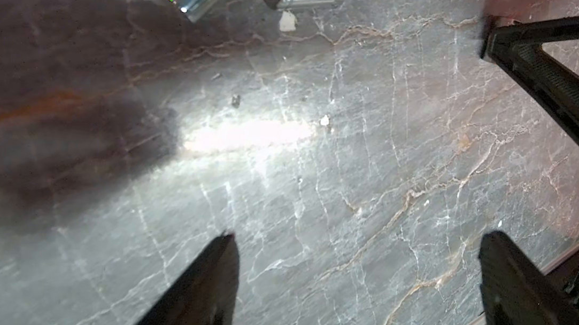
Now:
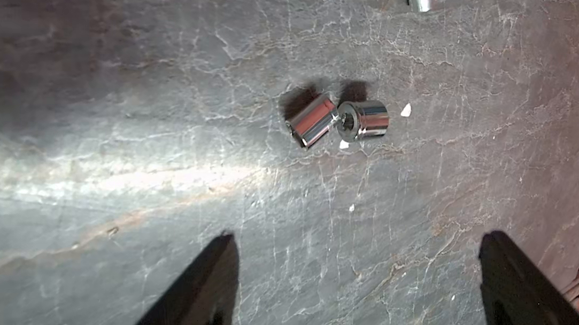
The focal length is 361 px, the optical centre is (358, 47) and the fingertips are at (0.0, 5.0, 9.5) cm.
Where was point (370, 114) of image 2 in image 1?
out of view
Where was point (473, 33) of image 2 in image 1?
out of view
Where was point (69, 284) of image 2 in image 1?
out of view
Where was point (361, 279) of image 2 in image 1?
[362, 215]
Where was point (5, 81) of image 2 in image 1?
out of view
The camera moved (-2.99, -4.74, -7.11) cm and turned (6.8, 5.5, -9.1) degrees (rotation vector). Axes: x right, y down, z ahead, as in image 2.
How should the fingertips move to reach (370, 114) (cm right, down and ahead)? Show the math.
In image 1: out of view, so can't triangulate
Depth ≈ 18.2 cm
Right of the camera ≈ 0.6 cm
Down from the camera ≈ 3.2 cm
From the fingertips = (right, down, depth) − fingertips = (0.6, 3.2, 18.2) − (0.0, 5.0, 9.5) = (0.6, -1.8, 8.7) cm
Is that point where the fingertips would close? no
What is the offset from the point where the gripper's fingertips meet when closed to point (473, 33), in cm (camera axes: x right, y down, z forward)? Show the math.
In image 1: out of view, so can't triangulate
Depth ≈ 25.4 cm
Right of the camera = (x − centre x) × depth ÷ focal length = (473 − 358) × 25.4 ÷ 361 = 8.1 cm
Down from the camera = (y − centre y) × depth ÷ focal length = (33 − 47) × 25.4 ÷ 361 = -1.0 cm
From the fingertips = (right, down, depth) − fingertips = (8.1, -1.0, 25.4) − (0.0, 5.0, 9.5) = (8.1, -6.0, 15.9) cm
Is that point where the fingertips would close? no
